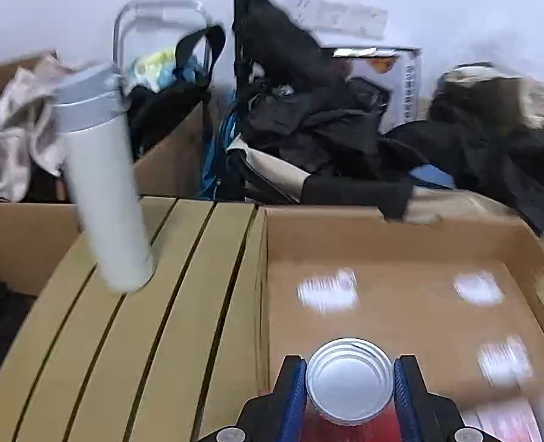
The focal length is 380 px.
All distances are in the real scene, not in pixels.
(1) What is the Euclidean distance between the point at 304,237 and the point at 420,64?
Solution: 0.676 meters
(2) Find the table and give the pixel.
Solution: 180,346
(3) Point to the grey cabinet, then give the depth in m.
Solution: not in this picture
